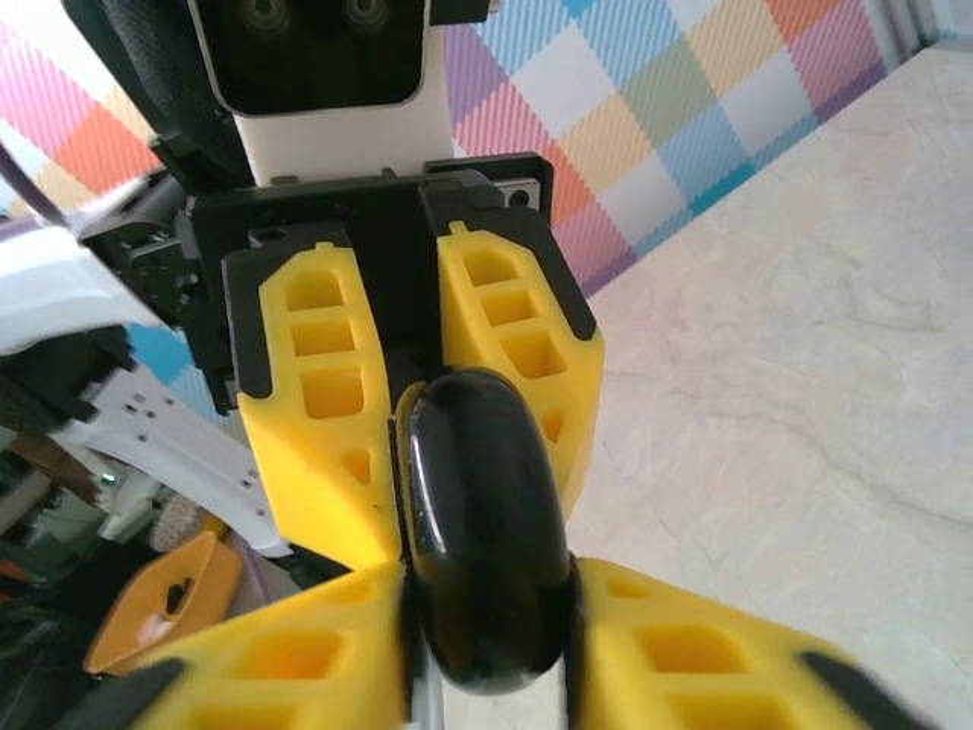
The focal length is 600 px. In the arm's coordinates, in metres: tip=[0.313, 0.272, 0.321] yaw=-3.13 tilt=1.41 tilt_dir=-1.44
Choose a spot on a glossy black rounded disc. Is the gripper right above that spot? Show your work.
Glossy black rounded disc: pixel (482, 519)
Going straight down, the gripper lands at: (488, 592)
Error right in the image ≈ 0.013 m
Error up in the image ≈ -0.004 m
Image right, in the arm's axes = (cos(yaw), sin(yaw)) = (cos(-3.13), sin(-3.13)) = (-1.000, -0.012)
Image up, in the arm's axes = (-sin(yaw), cos(yaw)) = (0.012, -1.000)
Move = error right × image right + error up × image up = 0.013 × (-1.000, -0.012) + (-0.004) × (0.012, -1.000) = (-0.013, 0.004) m
Goal = tip + move = (0.313, 0.272) + (-0.013, 0.004) = (0.300, 0.276) m
Distance to move = √((-0.013)² + 0.004²) = 0.014 m
Lined up (within 0.02 m)? 0.014 < 0.02, so yes
